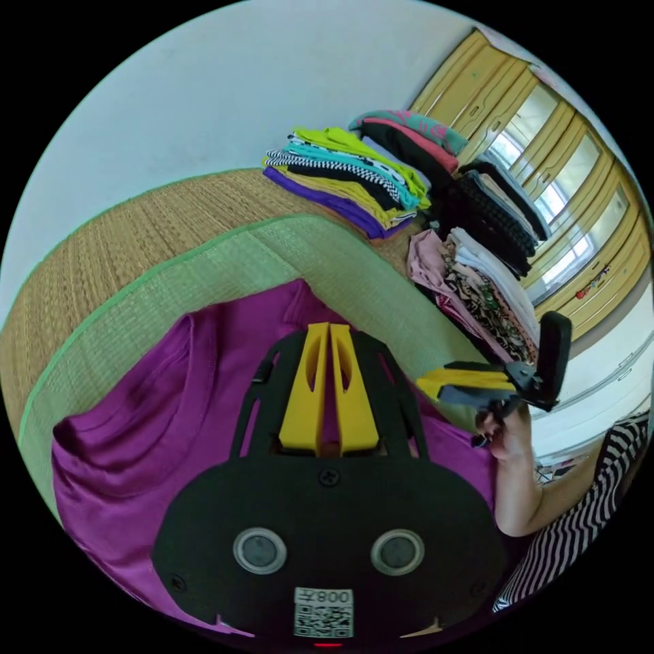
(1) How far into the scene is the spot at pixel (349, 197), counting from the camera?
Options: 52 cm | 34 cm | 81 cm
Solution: 34 cm
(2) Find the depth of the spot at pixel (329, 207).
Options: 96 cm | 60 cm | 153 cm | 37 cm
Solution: 37 cm
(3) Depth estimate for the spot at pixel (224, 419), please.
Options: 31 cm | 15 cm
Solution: 15 cm
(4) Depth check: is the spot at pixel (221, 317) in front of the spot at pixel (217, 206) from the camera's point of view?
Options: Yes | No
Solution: Yes
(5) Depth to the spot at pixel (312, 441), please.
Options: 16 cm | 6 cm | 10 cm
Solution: 6 cm
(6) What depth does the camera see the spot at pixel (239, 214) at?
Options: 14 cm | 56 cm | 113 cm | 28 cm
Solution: 28 cm
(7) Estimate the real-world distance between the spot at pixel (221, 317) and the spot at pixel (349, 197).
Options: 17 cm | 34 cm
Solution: 34 cm
